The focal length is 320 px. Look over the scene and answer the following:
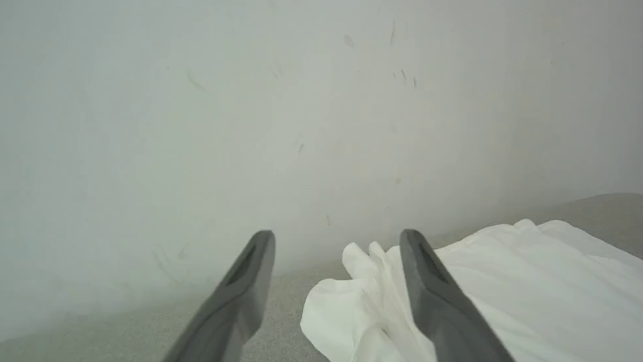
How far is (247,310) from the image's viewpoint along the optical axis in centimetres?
8.0

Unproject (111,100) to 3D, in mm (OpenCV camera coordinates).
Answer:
(-238, -92, 384)

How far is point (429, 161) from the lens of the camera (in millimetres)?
514

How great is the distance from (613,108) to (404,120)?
449 millimetres

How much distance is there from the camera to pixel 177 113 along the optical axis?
0.406 metres

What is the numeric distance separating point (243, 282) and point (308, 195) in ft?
1.331

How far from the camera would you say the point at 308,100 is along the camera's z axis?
0.433 metres

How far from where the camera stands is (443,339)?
0.068 m

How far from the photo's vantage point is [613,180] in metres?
0.642

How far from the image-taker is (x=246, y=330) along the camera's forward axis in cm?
8.0

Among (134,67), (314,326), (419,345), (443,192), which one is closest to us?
(419,345)

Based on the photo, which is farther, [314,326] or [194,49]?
[194,49]

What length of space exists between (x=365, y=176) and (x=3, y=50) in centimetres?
44.4

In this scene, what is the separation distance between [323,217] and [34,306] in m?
0.433

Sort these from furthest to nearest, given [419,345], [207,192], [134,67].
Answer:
[207,192] > [134,67] > [419,345]

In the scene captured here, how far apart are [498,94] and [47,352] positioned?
673 mm

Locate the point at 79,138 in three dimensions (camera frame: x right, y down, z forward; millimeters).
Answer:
(-282, -50, 393)

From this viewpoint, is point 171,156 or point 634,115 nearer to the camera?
point 171,156

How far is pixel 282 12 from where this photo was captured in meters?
0.386

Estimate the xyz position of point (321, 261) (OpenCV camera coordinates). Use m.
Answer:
(0.000, 0.137, 0.543)

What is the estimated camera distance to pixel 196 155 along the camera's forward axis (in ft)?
1.410

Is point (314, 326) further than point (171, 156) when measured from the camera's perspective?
No

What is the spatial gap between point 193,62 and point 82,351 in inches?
13.09
